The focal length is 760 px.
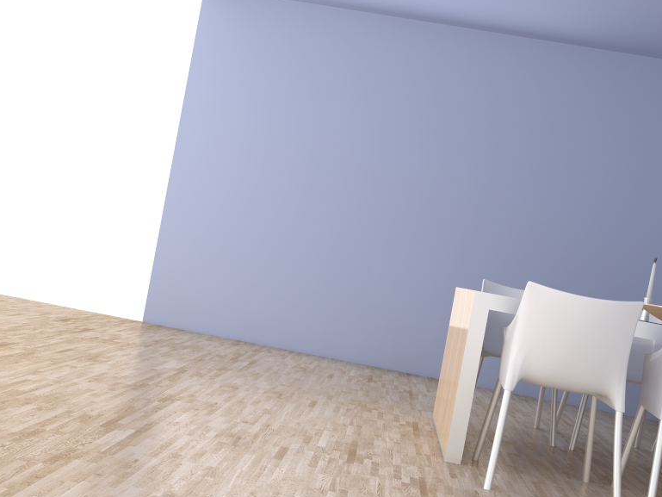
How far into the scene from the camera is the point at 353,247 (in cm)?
592

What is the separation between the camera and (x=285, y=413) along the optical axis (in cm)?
354

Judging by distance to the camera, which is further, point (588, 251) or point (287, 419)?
point (588, 251)

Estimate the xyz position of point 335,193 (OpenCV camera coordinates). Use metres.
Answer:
(0.03, -0.43, 5.95)

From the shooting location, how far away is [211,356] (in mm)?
4881

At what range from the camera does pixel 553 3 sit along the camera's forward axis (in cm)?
510

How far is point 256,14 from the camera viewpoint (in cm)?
605

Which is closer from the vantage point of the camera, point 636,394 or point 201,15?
point 636,394

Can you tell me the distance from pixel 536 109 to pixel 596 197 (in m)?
0.81

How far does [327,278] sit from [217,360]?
56.5 inches

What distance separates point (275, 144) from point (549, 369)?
359cm

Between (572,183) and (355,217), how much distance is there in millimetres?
1673

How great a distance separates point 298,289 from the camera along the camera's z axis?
594cm

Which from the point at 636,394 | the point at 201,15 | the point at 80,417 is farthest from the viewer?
the point at 201,15

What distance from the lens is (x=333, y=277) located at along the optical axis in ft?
19.4

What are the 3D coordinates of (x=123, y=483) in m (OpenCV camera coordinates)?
(-0.59, 0.67, 2.16)

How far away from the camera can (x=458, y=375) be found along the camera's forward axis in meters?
3.21

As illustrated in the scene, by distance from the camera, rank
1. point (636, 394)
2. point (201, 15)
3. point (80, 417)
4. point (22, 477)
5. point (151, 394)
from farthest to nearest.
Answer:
point (201, 15) > point (636, 394) > point (151, 394) > point (80, 417) > point (22, 477)

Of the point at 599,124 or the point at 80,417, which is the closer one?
the point at 80,417

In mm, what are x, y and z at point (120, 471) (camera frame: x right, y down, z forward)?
(-626, 662, 2265)

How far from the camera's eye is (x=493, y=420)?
4.37m

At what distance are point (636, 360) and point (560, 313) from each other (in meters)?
1.69

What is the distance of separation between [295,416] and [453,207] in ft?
9.28
